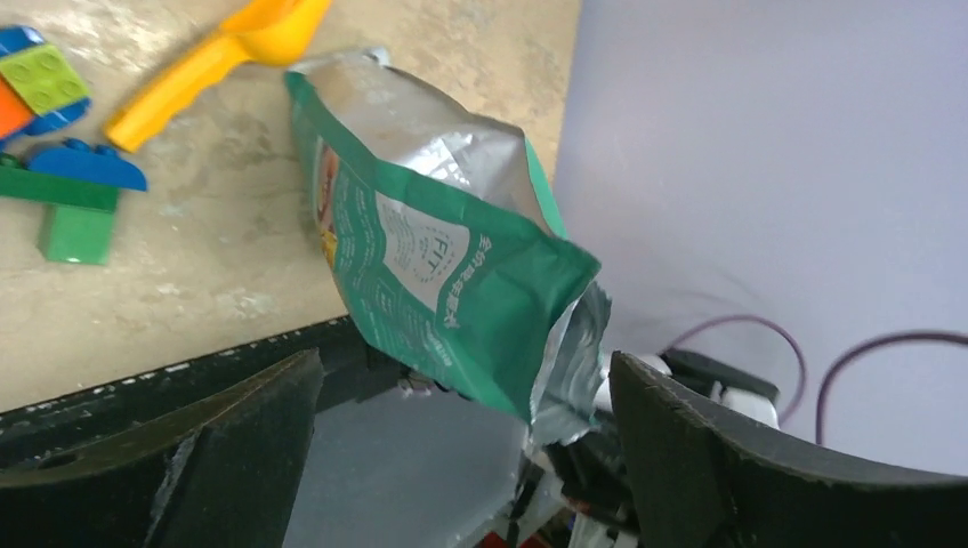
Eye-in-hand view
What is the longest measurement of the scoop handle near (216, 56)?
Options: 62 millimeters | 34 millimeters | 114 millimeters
114 millimeters
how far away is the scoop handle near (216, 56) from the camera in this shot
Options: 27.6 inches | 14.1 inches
14.1 inches
